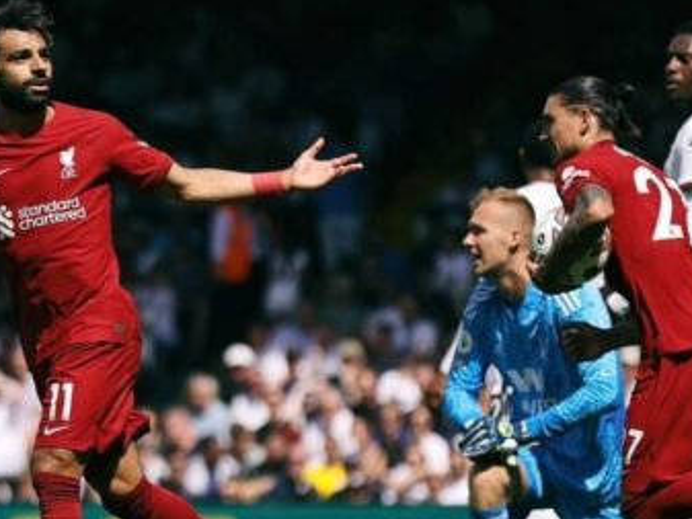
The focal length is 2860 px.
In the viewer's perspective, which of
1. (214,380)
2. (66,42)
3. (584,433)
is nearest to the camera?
(584,433)

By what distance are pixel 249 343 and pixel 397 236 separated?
266 cm

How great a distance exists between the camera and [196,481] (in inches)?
982

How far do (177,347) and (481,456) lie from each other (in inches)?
661

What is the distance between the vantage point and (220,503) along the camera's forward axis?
76.2 ft

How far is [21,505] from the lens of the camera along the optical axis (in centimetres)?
2393

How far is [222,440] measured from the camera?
25.4m

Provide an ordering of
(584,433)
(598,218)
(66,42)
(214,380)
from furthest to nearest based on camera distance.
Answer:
1. (66,42)
2. (214,380)
3. (584,433)
4. (598,218)

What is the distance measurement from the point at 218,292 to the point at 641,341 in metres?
18.2

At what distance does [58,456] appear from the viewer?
34.7 feet

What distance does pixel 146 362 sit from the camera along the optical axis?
93.8 ft

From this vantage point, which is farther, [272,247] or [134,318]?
[272,247]

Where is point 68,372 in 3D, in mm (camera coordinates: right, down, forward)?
(-1035, 422, 10657)

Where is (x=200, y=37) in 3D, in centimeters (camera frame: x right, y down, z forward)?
(-166, -252, 3253)

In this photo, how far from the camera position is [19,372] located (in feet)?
87.3

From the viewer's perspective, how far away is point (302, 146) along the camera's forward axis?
30.6m

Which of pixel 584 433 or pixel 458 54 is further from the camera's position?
pixel 458 54

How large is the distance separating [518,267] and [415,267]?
1573 centimetres

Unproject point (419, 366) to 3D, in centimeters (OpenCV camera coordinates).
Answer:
(66, 96, 2564)

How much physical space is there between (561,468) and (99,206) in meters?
2.93

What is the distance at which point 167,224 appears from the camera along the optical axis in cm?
2986

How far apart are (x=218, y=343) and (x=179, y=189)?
1798 centimetres
